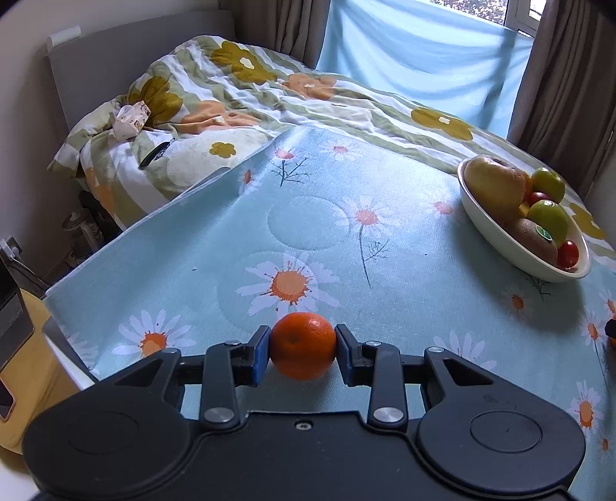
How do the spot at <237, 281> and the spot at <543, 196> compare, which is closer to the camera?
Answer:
spot at <237, 281>
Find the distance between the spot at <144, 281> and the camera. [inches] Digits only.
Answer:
6.8
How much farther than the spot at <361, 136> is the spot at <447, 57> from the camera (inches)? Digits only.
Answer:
10.1
